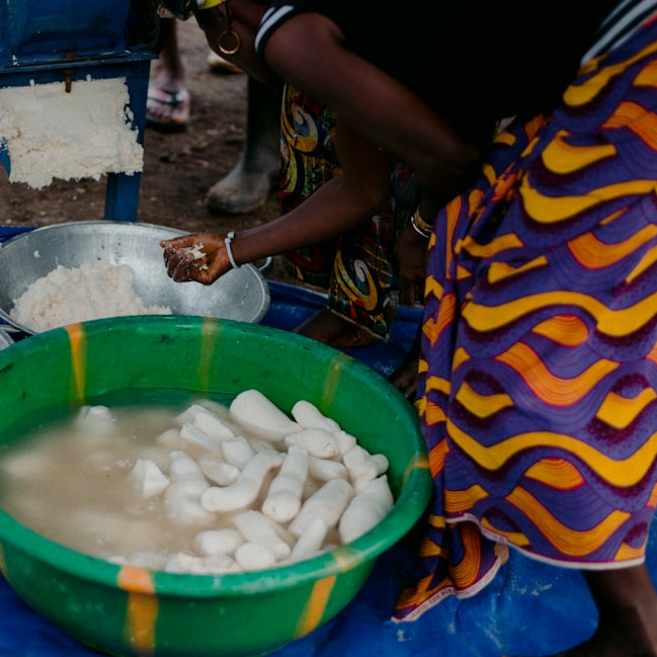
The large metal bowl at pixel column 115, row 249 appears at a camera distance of 2.27 m.
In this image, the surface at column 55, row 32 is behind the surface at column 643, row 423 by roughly 0.70 m.
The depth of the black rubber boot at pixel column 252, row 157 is 3.06 m.
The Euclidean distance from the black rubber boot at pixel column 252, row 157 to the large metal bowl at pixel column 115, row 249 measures 0.86 m.
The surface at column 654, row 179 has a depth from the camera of 1.48 m.
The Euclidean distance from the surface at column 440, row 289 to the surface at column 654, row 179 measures 0.28 m.
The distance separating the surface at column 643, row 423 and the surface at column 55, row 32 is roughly 1.11 m.
